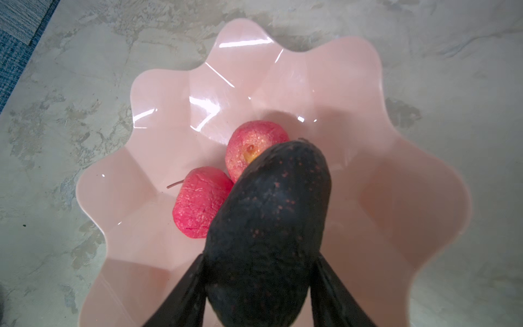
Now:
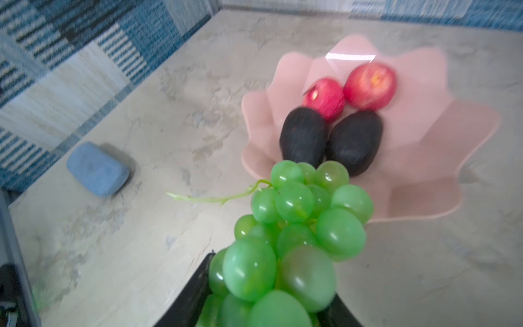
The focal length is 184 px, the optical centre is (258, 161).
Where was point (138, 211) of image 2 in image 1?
out of view
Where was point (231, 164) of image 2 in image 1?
hidden
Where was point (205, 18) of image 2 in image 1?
[53, 6]
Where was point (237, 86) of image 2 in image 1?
[110, 124]
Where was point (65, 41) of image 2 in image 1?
out of view
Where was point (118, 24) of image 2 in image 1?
out of view
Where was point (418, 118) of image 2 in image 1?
[346, 155]
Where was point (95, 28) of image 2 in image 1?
out of view
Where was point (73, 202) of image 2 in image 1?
out of view
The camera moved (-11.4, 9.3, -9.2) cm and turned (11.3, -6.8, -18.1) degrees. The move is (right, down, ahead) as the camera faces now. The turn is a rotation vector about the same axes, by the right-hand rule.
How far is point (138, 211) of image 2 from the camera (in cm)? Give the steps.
In image 1: out of view, so can't triangulate
Depth ≈ 29.3 cm
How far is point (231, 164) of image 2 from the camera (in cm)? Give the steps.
In image 1: hidden, so can't triangulate
Depth ≈ 29.2 cm
